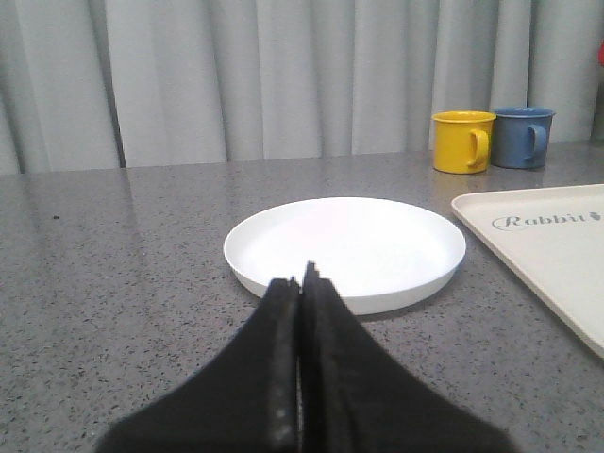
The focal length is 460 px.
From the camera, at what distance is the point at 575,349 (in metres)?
0.254

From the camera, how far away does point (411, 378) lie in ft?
0.242

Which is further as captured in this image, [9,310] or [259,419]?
[9,310]

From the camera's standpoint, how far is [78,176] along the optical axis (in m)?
0.670

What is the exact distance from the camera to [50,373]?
25.7cm

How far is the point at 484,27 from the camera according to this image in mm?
671

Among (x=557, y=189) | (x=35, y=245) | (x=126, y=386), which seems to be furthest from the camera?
(x=557, y=189)

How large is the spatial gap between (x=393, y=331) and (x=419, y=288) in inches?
1.26

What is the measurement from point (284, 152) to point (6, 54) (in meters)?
0.404

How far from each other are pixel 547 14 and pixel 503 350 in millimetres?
604

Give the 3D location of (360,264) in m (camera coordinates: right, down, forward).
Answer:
(0.045, 0.046, 0.360)

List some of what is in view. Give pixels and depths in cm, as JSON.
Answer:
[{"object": "white plate", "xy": [344, 247], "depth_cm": 39.0}]

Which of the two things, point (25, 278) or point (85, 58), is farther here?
point (85, 58)

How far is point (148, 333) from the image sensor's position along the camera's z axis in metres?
0.289

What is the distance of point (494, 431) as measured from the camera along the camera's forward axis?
0.194ft

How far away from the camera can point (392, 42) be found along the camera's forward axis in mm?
660

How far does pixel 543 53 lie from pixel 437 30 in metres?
0.168

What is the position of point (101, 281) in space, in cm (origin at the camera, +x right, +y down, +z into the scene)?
(-15.4, 5.8, 35.7)
